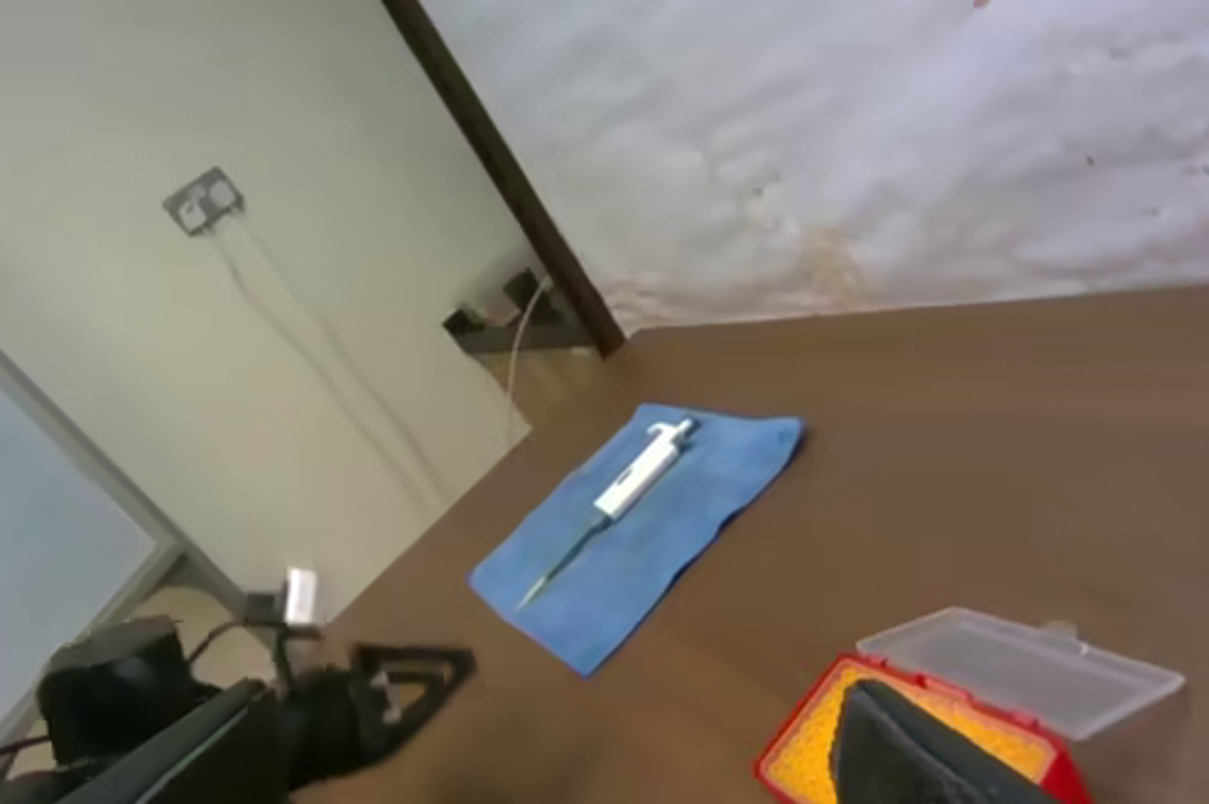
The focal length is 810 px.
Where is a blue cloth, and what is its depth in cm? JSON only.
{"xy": [579, 618], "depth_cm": 72.2}
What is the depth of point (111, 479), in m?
1.587
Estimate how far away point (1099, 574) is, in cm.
44.7
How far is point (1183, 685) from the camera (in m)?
0.376
